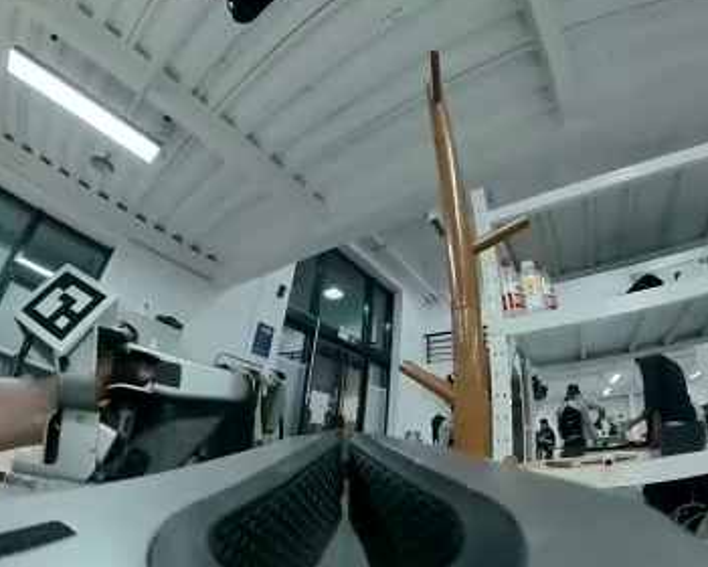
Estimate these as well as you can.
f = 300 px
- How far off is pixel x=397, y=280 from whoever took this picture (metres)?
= 6.22
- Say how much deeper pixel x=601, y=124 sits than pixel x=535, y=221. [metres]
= 0.37
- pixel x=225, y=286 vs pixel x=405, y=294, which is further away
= pixel x=405, y=294
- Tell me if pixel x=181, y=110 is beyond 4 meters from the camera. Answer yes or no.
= No
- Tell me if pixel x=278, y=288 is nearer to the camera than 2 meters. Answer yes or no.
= No
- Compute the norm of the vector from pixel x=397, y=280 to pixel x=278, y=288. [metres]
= 2.75
